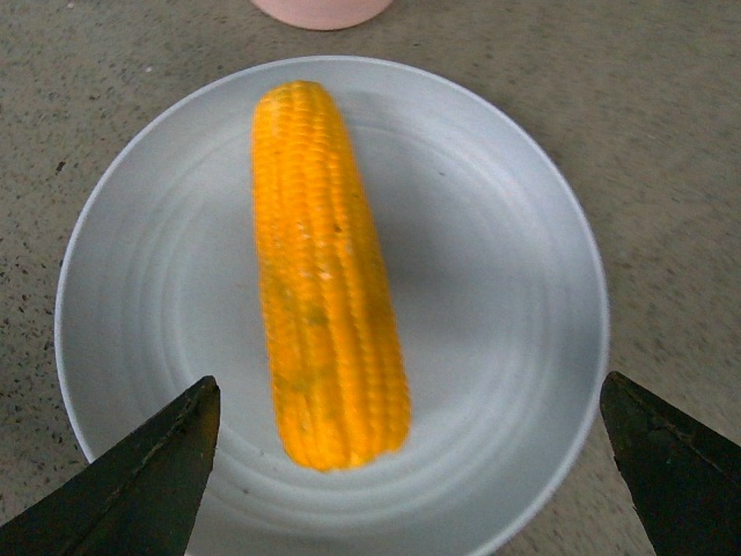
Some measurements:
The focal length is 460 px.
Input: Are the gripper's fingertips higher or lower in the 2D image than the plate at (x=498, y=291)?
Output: The gripper's fingertips are lower in the 2D image.
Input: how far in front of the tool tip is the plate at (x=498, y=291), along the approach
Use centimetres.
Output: About 10.3cm along the axis.
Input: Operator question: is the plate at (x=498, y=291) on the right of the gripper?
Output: yes
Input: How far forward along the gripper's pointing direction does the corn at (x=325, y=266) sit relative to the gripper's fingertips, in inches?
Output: Approximately 2.7in.
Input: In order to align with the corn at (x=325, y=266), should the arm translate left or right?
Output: The answer is left.
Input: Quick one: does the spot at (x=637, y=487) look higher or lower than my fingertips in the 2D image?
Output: The spot at (x=637, y=487) is lower in the 2D image.
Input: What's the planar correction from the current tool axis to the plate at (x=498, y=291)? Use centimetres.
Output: Shift 4.9cm right and 3.8cm down.
